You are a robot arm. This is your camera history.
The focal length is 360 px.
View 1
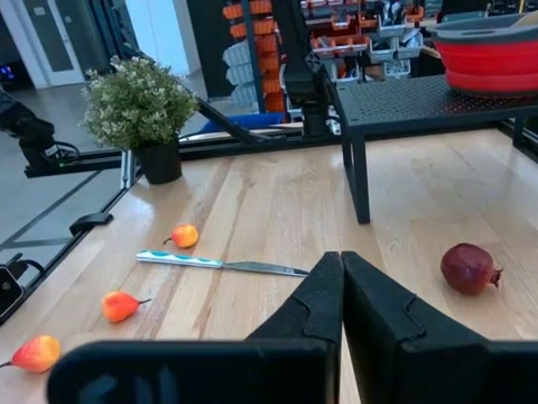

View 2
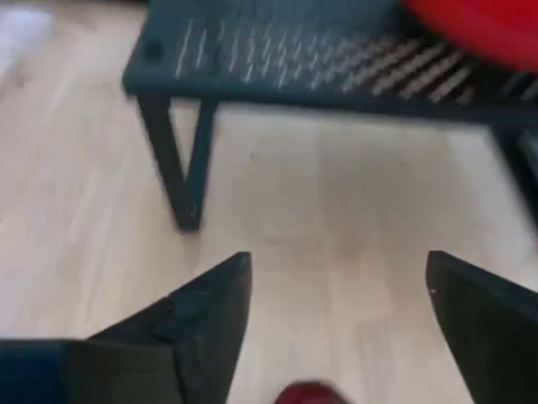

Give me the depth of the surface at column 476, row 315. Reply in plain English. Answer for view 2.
Somewhere near 7.6 cm.
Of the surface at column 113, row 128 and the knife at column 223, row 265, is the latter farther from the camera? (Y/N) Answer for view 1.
N
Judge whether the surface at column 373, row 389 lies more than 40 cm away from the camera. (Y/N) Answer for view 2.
N
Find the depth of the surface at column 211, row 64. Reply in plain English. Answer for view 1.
Somewhere near 490.5 cm.
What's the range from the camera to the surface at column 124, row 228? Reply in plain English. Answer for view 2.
The surface at column 124, row 228 sits about 27.4 cm away.
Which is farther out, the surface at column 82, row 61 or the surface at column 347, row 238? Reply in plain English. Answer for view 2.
The surface at column 82, row 61, by depth.
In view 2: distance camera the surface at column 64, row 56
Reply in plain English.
Approximately 38.1 cm.
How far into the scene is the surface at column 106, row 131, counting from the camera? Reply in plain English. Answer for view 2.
About 32.8 cm from the camera.
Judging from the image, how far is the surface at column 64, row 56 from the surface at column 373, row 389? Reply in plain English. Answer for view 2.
41.0 cm
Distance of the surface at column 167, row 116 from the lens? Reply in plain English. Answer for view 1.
About 61.5 cm.
